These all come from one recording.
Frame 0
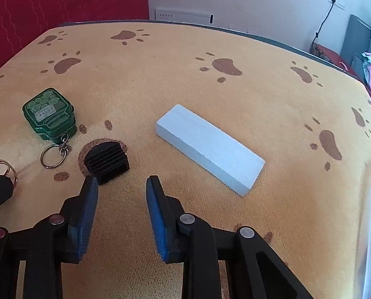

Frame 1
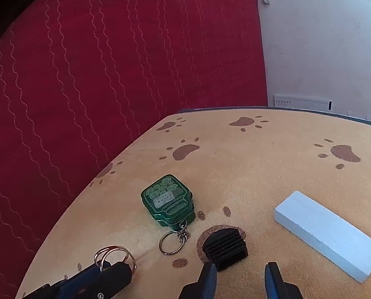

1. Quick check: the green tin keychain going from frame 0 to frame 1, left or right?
right
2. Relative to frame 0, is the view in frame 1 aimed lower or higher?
higher
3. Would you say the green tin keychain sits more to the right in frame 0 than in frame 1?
no
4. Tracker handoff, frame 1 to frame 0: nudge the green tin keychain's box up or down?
up
